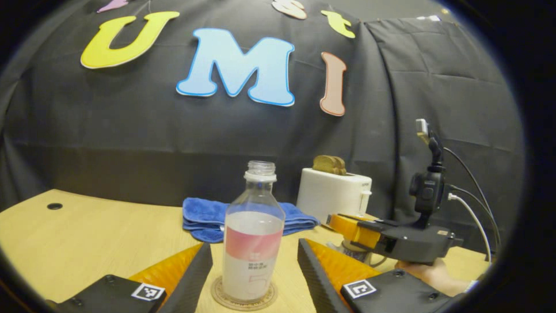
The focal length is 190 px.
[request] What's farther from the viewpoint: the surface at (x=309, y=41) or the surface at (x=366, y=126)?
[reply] The surface at (x=366, y=126)
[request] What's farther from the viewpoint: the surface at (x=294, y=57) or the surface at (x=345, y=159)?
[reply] The surface at (x=345, y=159)
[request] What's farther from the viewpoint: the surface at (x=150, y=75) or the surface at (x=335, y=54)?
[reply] The surface at (x=335, y=54)
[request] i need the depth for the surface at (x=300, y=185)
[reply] 23.8 inches
